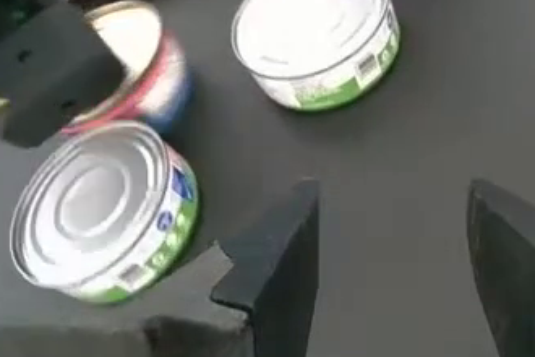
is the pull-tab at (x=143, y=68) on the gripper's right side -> no
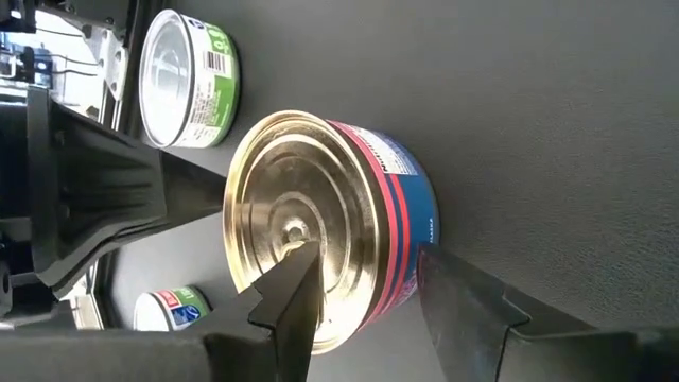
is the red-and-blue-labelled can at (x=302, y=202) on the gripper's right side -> no
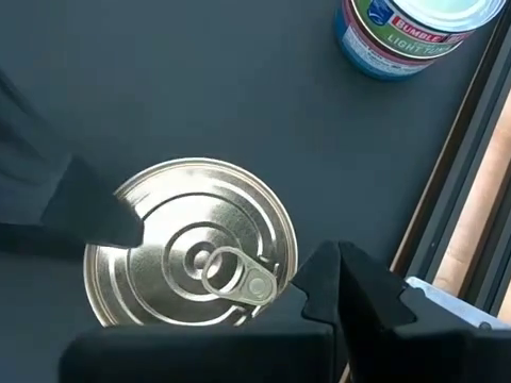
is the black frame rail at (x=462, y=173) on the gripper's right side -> yes
